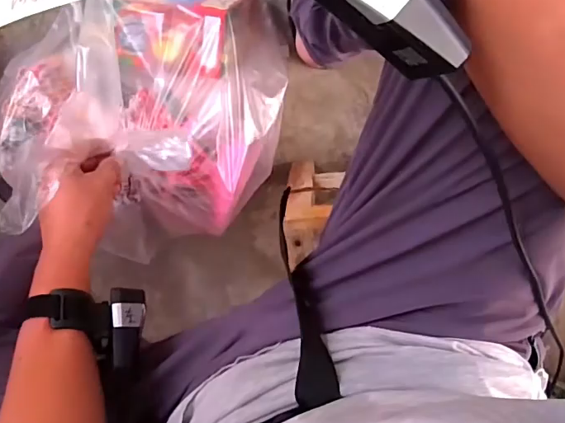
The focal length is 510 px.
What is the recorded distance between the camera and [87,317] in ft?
1.24

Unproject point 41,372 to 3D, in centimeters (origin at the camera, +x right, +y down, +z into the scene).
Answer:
(-16.9, 11.1, 31.7)

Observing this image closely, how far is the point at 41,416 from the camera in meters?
0.29

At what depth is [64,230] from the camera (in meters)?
0.42

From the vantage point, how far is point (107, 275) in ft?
2.95

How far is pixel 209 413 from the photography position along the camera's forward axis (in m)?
0.34

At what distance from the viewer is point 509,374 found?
1.048 ft

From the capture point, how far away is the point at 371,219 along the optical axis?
33.7 cm

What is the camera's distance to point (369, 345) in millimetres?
329

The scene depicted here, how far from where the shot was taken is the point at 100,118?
542 mm

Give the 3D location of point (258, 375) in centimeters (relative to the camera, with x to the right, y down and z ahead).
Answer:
(-1.5, 11.0, 33.2)
